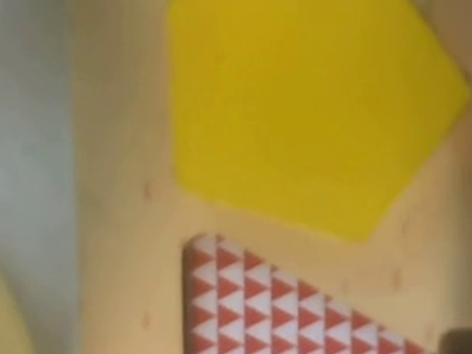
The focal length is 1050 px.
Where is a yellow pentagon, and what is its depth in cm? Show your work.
Position in the image: (317, 89)
Edge pixels: (174, 144), (445, 53)
Size in the image = sqrt((445 - 174)^2 + (144 - 53)^2) = 286 px
Physical size ≈ 3.3 cm
Distance from the camera = focal length * physical size / size in the image = 1050 * 3.3 / 286 = 12.1 cm
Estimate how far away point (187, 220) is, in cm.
12.9
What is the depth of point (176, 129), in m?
0.121
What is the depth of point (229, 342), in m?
0.136
